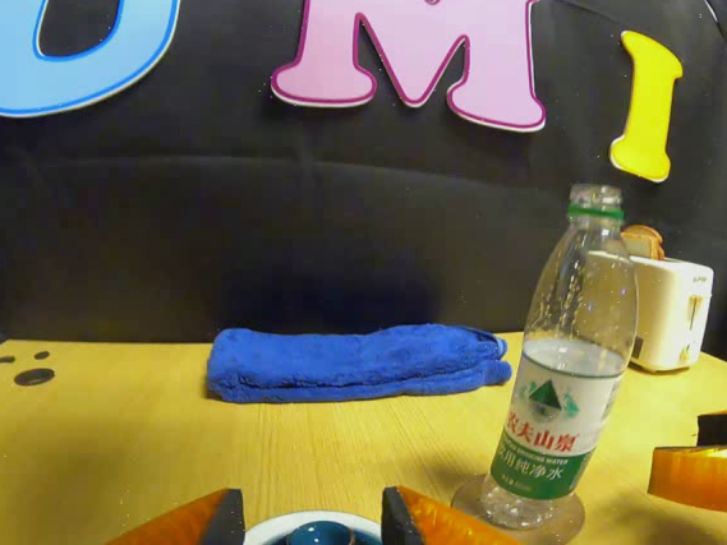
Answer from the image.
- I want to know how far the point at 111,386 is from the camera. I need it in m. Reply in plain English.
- Seen from the camera, the point at 111,386 lies at a depth of 0.376 metres.
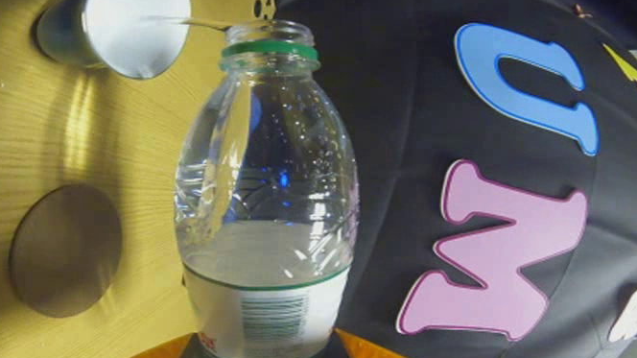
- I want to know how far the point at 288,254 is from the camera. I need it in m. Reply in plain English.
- Seen from the camera, the point at 288,254 lies at a depth of 0.090 metres.
